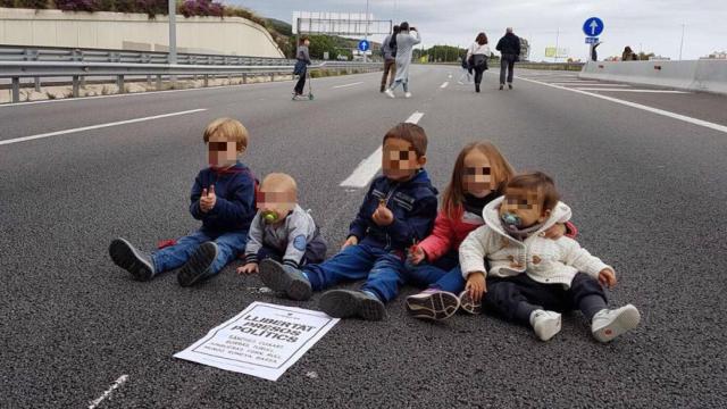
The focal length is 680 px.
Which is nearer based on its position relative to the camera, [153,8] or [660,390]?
[660,390]

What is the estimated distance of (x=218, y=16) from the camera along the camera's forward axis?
144 feet

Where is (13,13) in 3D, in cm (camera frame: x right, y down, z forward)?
(-1489, -813, 2894)

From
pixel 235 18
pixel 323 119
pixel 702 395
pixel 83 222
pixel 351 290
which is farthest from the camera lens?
pixel 235 18

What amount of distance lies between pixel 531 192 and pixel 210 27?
43.2m

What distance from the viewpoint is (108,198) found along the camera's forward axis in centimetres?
504

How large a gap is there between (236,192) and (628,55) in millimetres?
32190

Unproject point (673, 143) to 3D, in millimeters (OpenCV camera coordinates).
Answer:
(3855, -757, 8484)

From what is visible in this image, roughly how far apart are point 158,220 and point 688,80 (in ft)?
59.2

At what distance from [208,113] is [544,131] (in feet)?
19.1

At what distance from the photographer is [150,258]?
3350mm

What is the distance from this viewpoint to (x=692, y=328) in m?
2.81

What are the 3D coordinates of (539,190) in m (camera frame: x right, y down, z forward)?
(0.75, -0.06, 2.91)

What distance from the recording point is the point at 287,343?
259 centimetres

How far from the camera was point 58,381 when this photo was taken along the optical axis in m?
2.23

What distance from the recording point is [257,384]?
226 cm

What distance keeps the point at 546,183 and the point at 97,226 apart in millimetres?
2780

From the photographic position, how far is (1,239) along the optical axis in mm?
3883

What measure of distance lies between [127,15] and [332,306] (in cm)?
3681

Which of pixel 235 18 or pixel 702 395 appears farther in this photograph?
pixel 235 18

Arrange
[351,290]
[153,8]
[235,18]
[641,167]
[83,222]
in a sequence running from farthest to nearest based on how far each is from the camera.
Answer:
1. [235,18]
2. [153,8]
3. [641,167]
4. [83,222]
5. [351,290]

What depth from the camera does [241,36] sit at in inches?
1874

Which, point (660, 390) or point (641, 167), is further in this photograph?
point (641, 167)
